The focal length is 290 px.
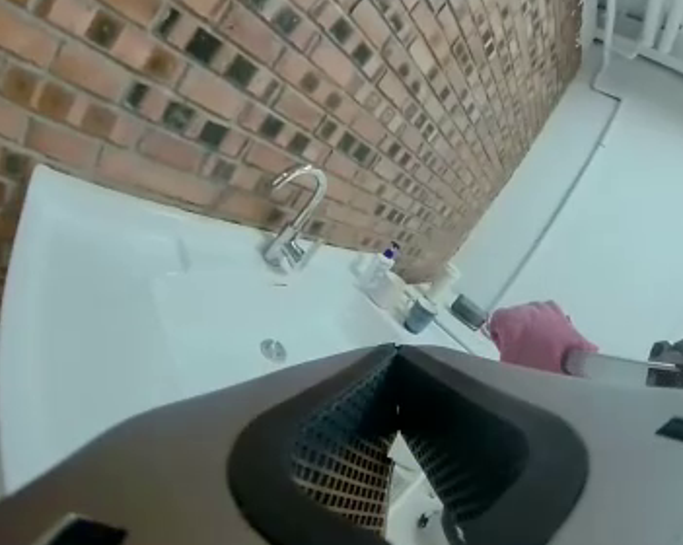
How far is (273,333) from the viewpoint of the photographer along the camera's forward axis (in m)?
0.618

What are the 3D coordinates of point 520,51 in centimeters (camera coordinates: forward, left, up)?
(79.3, -69.7, 85.4)

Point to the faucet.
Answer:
[292,218]

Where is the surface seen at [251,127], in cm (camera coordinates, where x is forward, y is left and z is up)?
(52.4, 18.5, 27.3)

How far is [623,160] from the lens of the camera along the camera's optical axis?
1198mm

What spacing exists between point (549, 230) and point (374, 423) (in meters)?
1.862

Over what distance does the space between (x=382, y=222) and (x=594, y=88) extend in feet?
6.091

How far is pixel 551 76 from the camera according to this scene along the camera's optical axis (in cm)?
108.3

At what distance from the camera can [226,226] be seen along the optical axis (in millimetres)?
655

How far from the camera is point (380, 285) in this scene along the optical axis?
925 millimetres

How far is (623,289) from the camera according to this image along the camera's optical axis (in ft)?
4.107

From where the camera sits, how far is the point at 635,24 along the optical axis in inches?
32.91

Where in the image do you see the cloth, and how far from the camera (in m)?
(539, 331), 0.234 m

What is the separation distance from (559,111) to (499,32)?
3.943ft

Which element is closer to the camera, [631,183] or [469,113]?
[469,113]

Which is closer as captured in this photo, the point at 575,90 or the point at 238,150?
the point at 238,150

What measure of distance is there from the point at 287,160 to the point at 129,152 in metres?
0.317

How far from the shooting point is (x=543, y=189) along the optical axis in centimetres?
148.5

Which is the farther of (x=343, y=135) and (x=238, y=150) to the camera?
(x=343, y=135)
